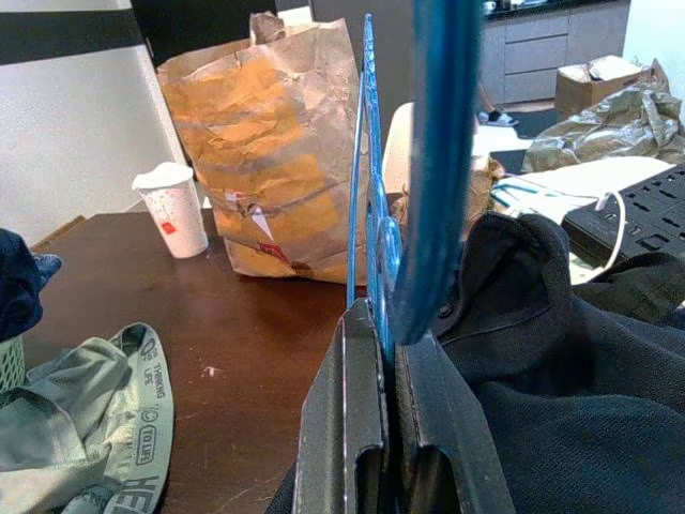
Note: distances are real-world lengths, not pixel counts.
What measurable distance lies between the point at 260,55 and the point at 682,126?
182.6 centimetres

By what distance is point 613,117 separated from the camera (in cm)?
166.0

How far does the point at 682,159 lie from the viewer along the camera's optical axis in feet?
5.034

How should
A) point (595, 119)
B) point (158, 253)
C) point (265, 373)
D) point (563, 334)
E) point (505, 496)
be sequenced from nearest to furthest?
point (505, 496) → point (563, 334) → point (265, 373) → point (158, 253) → point (595, 119)

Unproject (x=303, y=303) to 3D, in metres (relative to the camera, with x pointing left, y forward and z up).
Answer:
(0.048, 0.523, -0.063)

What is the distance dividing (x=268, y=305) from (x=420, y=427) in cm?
47.8

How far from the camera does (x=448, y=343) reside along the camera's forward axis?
0.248m

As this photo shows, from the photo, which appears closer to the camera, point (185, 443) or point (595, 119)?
point (185, 443)

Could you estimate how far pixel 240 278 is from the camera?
59.6cm

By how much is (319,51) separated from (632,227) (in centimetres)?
35.4

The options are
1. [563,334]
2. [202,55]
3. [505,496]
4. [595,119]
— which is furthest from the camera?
[595,119]

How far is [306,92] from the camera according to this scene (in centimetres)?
43.7

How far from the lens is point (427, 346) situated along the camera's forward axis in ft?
0.266

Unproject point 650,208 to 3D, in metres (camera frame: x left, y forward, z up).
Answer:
(-0.302, 0.423, 0.042)

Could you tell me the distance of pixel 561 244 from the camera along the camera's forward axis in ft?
0.726

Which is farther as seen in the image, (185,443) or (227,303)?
(227,303)

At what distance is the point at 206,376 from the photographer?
43.3 cm

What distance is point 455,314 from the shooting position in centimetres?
24.9

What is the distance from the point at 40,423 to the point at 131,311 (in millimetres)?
205

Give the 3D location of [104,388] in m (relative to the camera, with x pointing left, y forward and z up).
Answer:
(0.235, 0.423, -0.135)

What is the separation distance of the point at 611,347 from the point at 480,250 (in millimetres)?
82

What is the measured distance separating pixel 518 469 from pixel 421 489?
0.129m

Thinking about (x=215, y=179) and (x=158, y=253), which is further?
(x=158, y=253)
